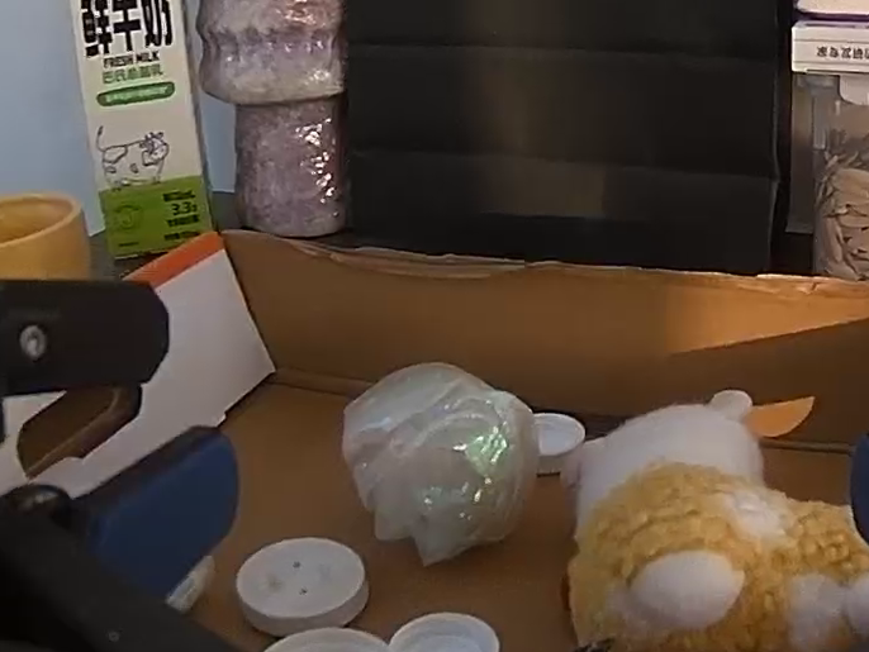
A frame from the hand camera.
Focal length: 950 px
Query: Would 'it's to the right of the iridescent plastic wad' be a correct hint for locating the yellow-and-white plush toy in this photo?
Result: yes
Query: In which direction, rightward or leftward from the camera, would a sideways sweep of the iridescent plastic wad bring it into contact with the yellow-and-white plush toy?
Result: rightward
Query: After a vertical flip of this frame, where would the open cardboard box at (x=622, y=314) appear: left or right?
Result: right
